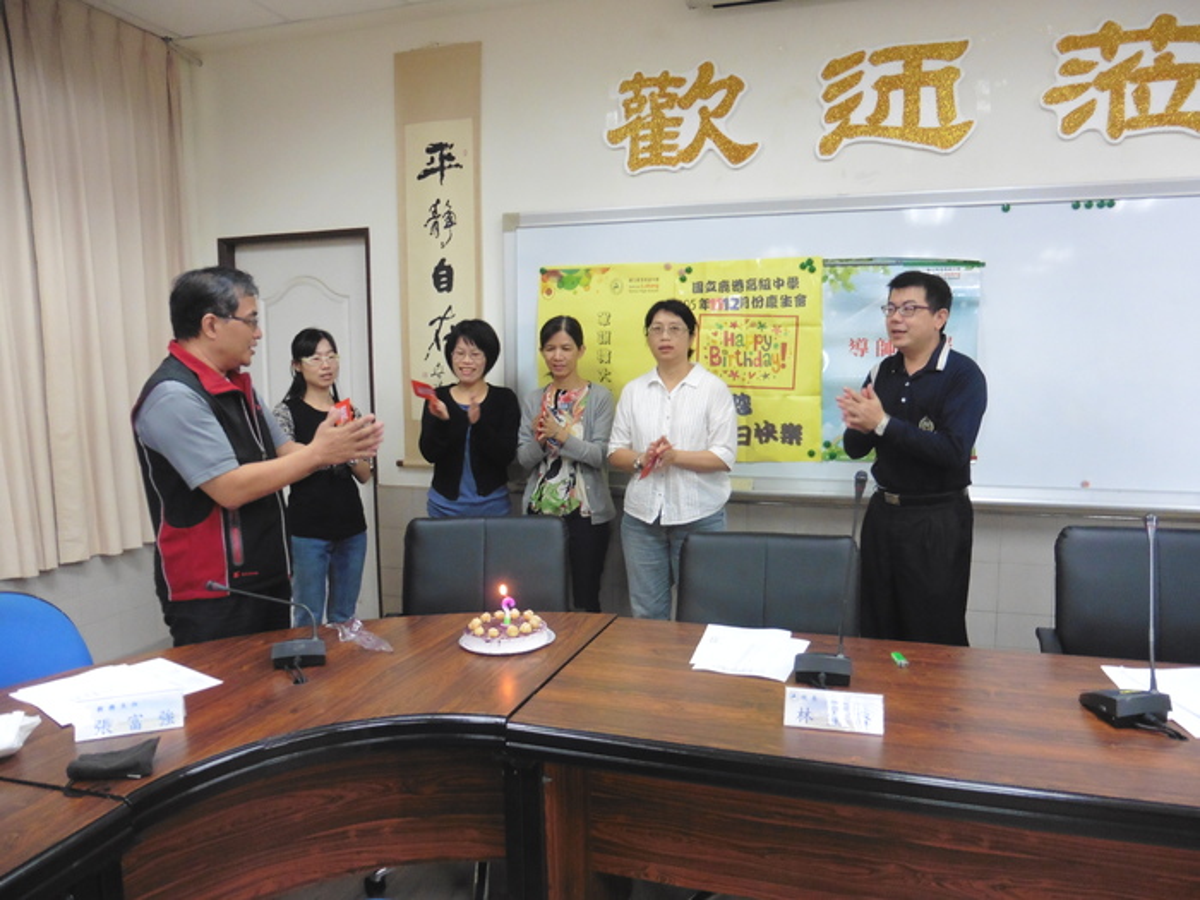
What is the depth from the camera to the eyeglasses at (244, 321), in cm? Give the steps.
Edge pixels: (223, 318), (257, 318)
Physical size across the line of sight ≈ 8.7 cm
Apparent size = 257 - 223 = 34 px
Focal length ≈ 830 px
Distance from the camera = focal length · physical size / apparent size = 830 · 8.7 / 34 = 212.4 cm
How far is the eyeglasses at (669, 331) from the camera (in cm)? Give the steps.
Edge pixels: (645, 332), (692, 332)
Physical size across the line of sight ≈ 16.3 cm
Apparent size = 692 - 645 = 47 px
Distance from the camera = focal length · physical size / apparent size = 830 · 16.3 / 47 = 287.9 cm
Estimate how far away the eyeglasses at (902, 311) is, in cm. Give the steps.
Edge pixels: (881, 308), (928, 309)
Physical size across the line of sight ≈ 14.7 cm
Apparent size = √((928 - 881)² + (309 - 308)²) = 47 px
Distance from the camera = focal length · physical size / apparent size = 830 · 14.7 / 47 = 259.6 cm
